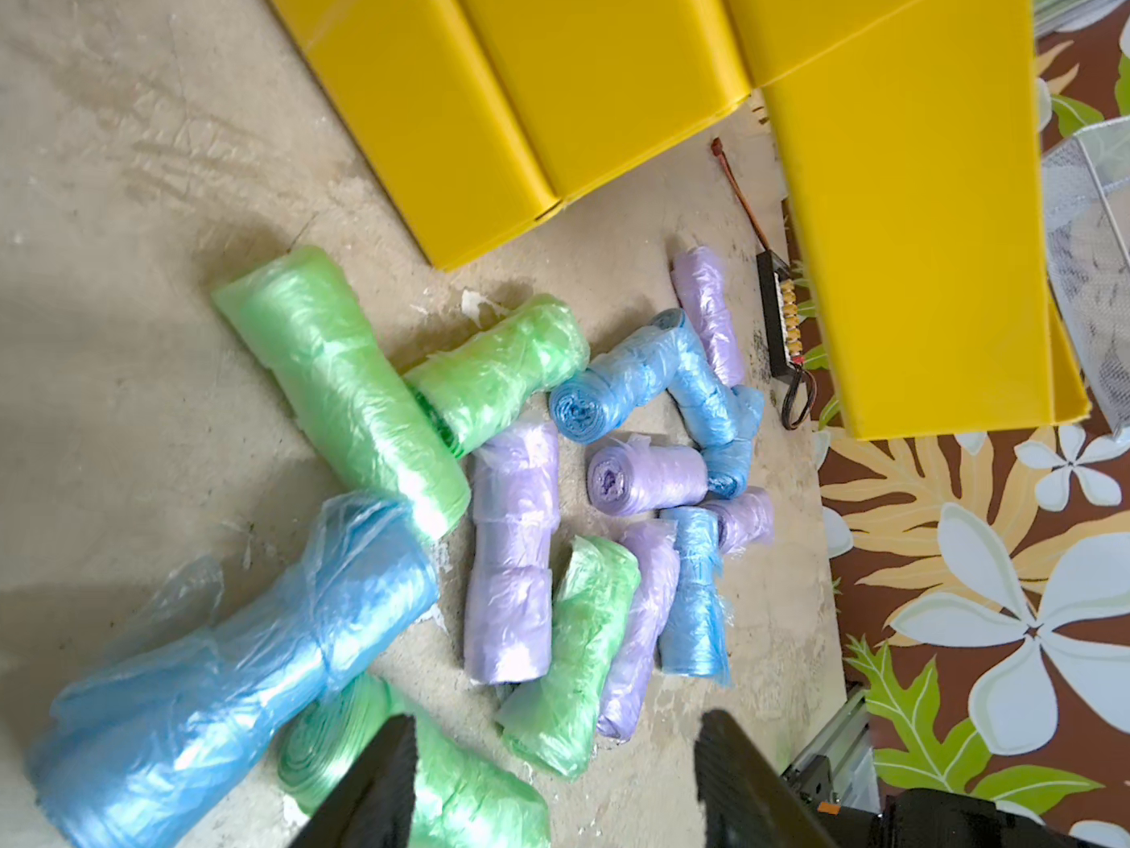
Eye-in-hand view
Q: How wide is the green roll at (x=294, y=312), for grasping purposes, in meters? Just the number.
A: 0.035
